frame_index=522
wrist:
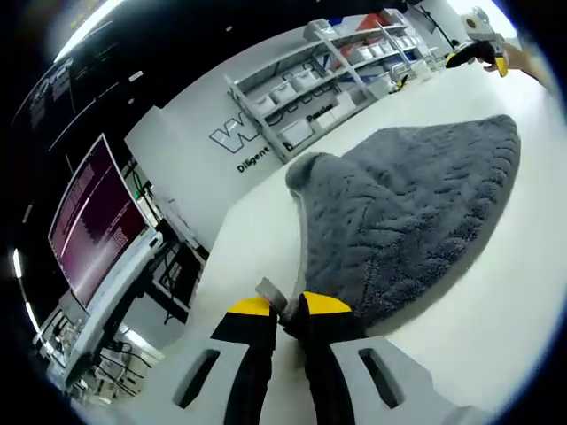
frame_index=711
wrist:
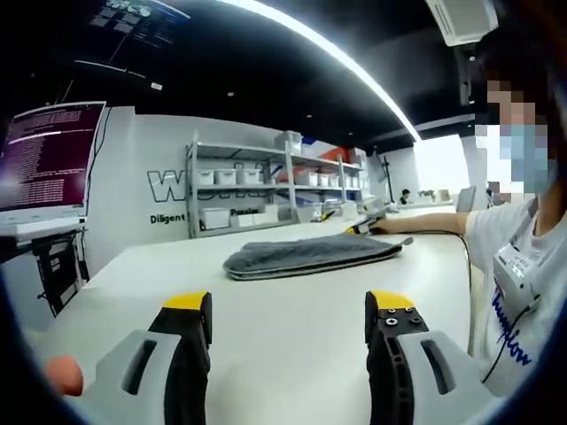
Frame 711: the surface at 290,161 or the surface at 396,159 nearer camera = the surface at 290,161
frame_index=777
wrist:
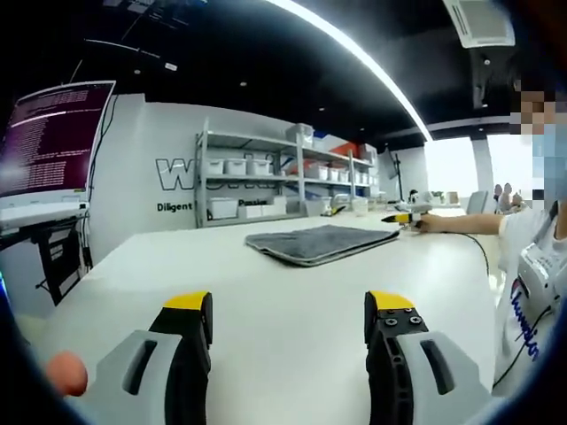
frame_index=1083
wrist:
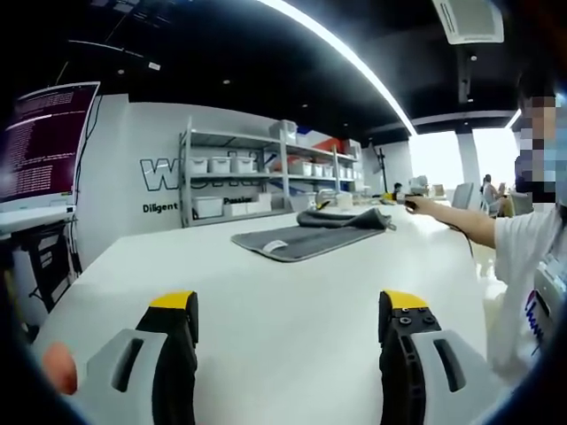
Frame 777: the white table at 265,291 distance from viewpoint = 24 cm
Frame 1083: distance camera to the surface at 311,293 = 21 cm
